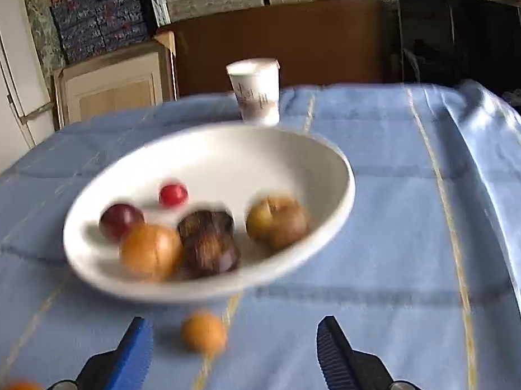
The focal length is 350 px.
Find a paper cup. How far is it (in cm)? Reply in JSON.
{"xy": [254, 89], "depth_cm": 43.5}
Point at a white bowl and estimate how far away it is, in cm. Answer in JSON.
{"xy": [323, 185], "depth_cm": 29.5}
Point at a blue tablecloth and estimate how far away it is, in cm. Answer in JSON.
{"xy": [487, 246], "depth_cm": 21.2}
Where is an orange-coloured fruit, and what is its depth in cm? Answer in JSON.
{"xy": [150, 250], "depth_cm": 22.1}
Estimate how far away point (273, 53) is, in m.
1.146
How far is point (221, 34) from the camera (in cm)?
115.5
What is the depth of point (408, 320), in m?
0.194
